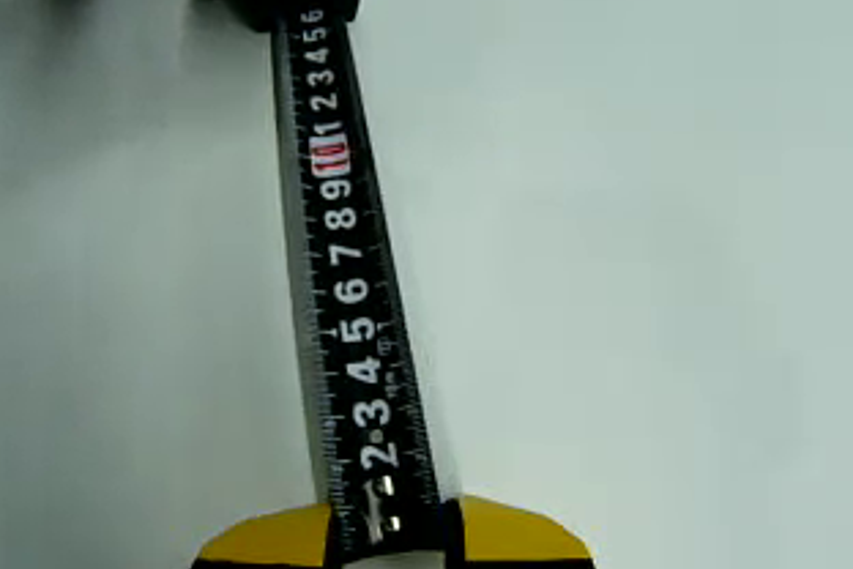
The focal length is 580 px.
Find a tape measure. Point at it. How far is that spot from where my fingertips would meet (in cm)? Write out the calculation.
Where the fingertips would meet: at (414, 479), depth ~ 12.5 cm
Tape measure: at (362, 387), depth ~ 12.0 cm
Ahead = object depth - fingertip depth = 12.0 - 12.5 = -0.5 cm
Right of the fingertips ~ -1.1 cm
Down from the fingertips ~ -2.5 cm
Total distance = sqrt(ahead**2 + right**2 + down**2) = sqrt((-0.5)**2 + (-1.1)**2 + (-2.5)**2) = 2.8 cm
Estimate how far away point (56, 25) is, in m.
0.193
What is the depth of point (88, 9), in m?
0.195
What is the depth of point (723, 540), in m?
0.111
